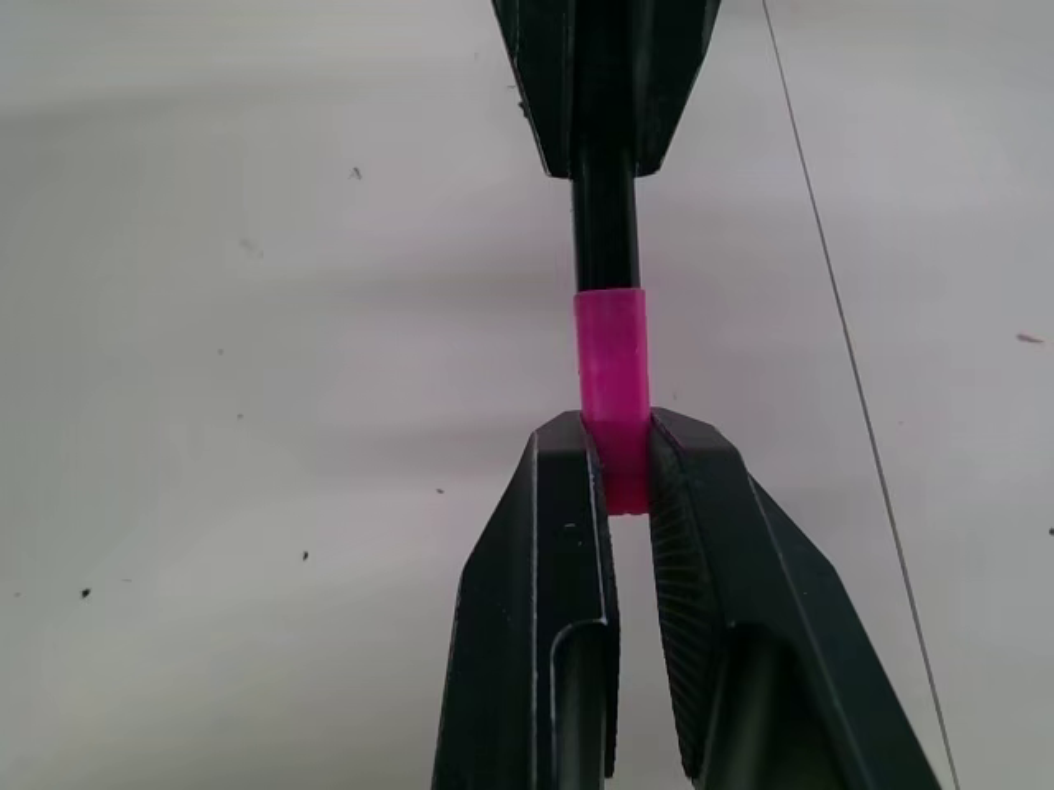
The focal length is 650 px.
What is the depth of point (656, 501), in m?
0.085
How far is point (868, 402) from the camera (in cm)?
23.0
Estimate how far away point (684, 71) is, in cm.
8.8
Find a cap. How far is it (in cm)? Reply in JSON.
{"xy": [611, 395], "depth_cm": 9.3}
